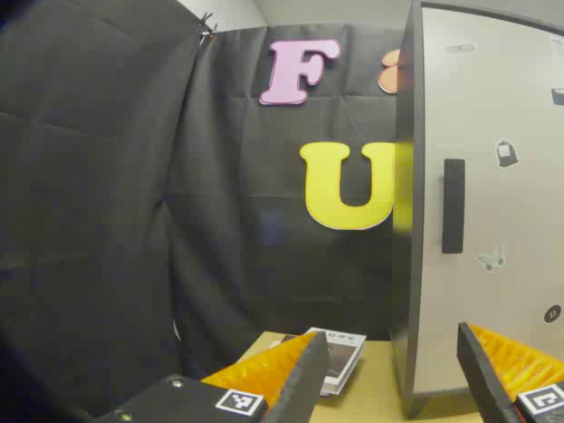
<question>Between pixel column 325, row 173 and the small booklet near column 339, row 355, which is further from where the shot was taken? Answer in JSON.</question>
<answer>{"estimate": "pixel column 325, row 173"}</answer>
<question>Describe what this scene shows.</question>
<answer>Large colourful letters hang on a dark cloth backdrop behind a light-coloured table. A tall cabinet with a pale door stands on the right, and some printed material lies on the table. Two gripper fingers with orange pads reach in from the bottom of the picture.</answer>
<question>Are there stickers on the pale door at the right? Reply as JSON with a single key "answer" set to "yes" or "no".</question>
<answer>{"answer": "yes"}</answer>
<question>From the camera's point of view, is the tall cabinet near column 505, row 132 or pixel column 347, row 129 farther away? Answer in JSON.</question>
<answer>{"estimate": "pixel column 347, row 129"}</answer>
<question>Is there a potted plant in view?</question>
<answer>No, there is no potted plant in view.</answer>
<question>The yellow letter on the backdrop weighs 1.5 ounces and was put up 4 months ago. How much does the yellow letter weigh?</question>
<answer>The yellow letter weighs 1.5 ounces.</answer>
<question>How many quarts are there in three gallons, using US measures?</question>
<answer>There are 12 quarts in three US gallons.</answer>
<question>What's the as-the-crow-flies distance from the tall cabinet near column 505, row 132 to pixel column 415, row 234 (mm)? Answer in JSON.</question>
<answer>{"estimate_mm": 234}</answer>
